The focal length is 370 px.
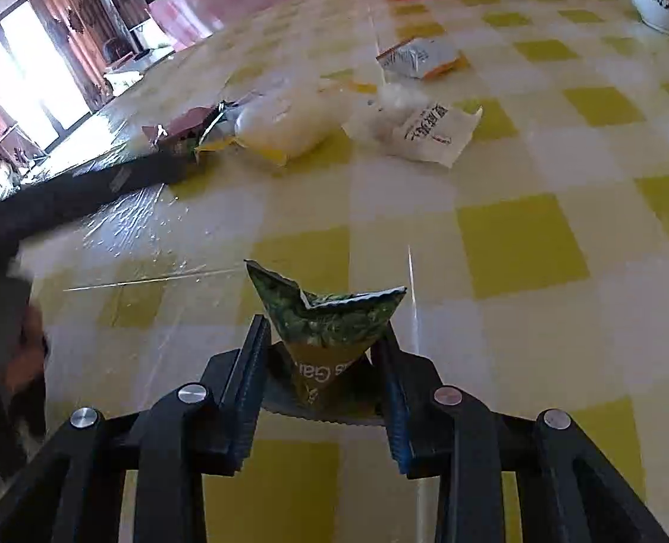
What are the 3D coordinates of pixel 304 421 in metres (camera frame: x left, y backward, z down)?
(0.012, -0.137, 0.060)

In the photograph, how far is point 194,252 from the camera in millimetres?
219

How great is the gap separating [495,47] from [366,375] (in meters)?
0.340

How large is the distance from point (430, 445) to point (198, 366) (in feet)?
0.423

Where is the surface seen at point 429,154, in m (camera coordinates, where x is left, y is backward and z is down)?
(-0.059, -0.213, -0.072)

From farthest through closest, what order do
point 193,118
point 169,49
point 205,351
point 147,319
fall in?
point 169,49 → point 193,118 → point 147,319 → point 205,351

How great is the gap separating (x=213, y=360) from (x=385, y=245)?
0.110 metres

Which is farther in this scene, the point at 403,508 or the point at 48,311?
the point at 48,311

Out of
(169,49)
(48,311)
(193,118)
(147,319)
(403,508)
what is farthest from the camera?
(169,49)

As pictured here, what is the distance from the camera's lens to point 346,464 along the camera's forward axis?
0.122m

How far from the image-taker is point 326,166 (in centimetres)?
23.3

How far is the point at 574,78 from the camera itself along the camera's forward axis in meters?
0.223

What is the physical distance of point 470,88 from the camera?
248 millimetres

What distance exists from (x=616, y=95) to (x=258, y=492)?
13.37 inches

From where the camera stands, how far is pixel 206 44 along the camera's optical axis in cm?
65.2

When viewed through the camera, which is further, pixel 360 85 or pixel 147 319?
pixel 360 85

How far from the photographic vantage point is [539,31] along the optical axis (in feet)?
0.951

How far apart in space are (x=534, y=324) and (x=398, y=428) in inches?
3.43

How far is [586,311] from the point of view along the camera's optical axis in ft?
0.414

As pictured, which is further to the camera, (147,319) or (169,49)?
(169,49)

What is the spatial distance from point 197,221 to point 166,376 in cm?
11.5

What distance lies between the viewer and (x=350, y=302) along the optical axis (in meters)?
0.097

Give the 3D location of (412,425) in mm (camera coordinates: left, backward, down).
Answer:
(-17, -76, 35)
